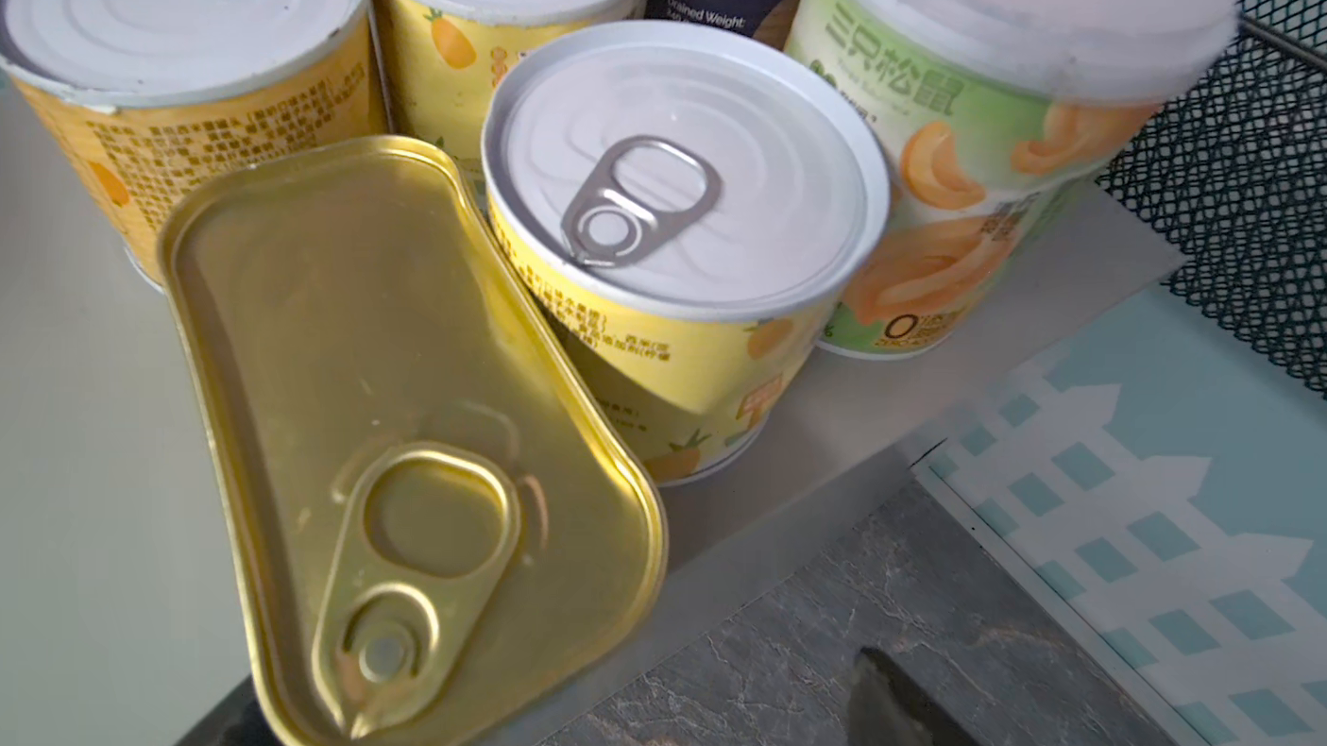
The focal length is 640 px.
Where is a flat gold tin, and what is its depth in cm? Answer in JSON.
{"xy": [373, 432], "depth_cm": 9.6}
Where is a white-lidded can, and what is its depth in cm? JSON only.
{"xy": [992, 38], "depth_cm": 10.5}
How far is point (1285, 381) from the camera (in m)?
0.358
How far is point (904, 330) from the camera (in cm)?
16.2
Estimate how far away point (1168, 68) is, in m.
0.105
